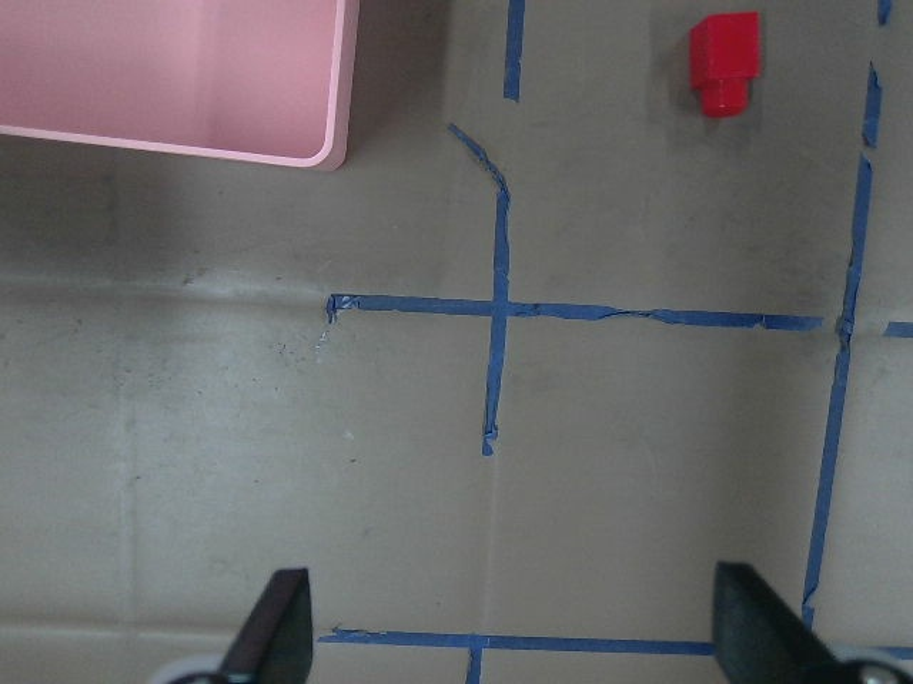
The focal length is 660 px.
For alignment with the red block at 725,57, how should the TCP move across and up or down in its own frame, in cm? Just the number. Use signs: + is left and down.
-14.6, -20.0
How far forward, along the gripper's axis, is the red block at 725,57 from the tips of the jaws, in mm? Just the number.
259
